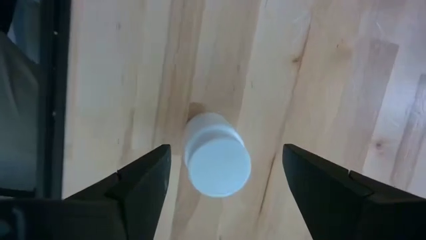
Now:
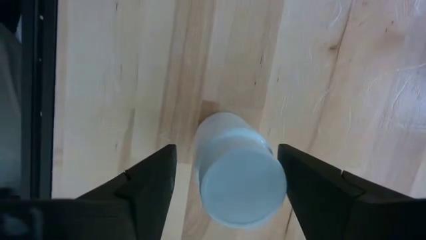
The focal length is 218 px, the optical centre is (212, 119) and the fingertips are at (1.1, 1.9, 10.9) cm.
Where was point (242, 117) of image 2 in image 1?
[223, 115]
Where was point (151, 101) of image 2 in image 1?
[148, 102]
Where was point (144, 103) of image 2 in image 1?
[142, 104]
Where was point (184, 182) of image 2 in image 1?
[175, 170]
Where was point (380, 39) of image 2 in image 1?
[333, 53]
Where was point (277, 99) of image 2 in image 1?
[251, 102]
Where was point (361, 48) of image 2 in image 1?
[318, 60]
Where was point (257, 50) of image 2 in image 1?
[235, 59]
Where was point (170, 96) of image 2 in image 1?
[164, 98]
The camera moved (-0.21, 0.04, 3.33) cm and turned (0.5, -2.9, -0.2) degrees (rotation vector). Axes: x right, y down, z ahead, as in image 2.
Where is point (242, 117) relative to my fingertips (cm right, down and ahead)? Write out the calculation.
Match in image 1: (223, 115)
Lens distortion: small
With the camera's turn undone = (223, 115) rotated by (-0.5, 2.9, 0.2) degrees = (234, 117)
Disparity in x = 234 − 242 = -8 px, too small to triangulate
Depth by eye ≈ 15.7 cm
Right of the camera = (x − centre x) × depth ÷ focal length = (242 − 212) × 15.7 ÷ 218 = 2.2 cm
Down from the camera = (y − centre y) × depth ÷ focal length = (117 − 119) × 15.7 ÷ 218 = -0.1 cm
Offset = (right, down, depth) − fingertips = (2.2, -0.1, 15.7) − (1.1, 1.9, 10.9) = (1.1, -2.0, 4.8) cm
Between the fingers? no
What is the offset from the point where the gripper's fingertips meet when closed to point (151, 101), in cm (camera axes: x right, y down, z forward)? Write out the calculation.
Match in image 1: (148, 102)
Lens distortion: small
With the camera's turn undone = (148, 102) rotated by (-0.5, 2.9, 0.2) degrees = (160, 104)
Disparity in x = 160 − 151 = 9 px, too small to triangulate
Depth by eye ≈ 15.1 cm
Right of the camera = (x − centre x) × depth ÷ focal length = (151 − 212) × 15.1 ÷ 218 = -4.2 cm
Down from the camera = (y − centre y) × depth ÷ focal length = (101 − 119) × 15.1 ÷ 218 = -1.2 cm
Offset = (right, down, depth) − fingertips = (-4.2, -1.2, 15.1) − (1.1, 1.9, 10.9) = (-5.3, -3.1, 4.2) cm
Between the fingers? no
